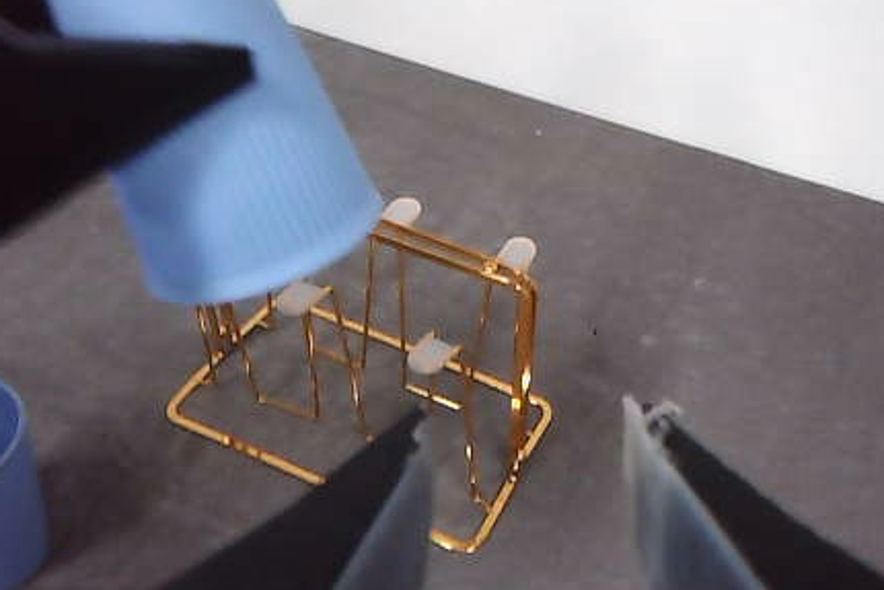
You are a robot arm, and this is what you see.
left or right the blue cup @ (253, 196):
Left
